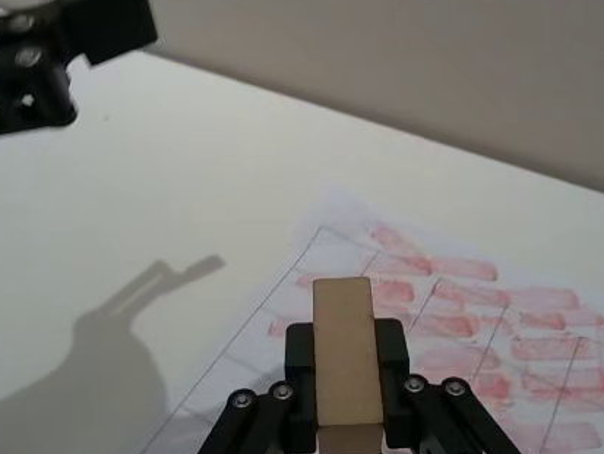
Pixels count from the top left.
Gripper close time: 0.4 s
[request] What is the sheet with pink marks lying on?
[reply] The sheet is lying on a white surface.
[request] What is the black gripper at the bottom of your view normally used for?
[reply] It is normally used for grasping and holding objects.
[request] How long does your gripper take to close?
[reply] 0.4 s
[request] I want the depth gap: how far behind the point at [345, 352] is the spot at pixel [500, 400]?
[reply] About 4.5 inches.
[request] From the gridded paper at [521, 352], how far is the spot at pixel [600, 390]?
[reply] About 1.6 inches.
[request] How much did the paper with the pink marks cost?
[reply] I can't tell from the photo.
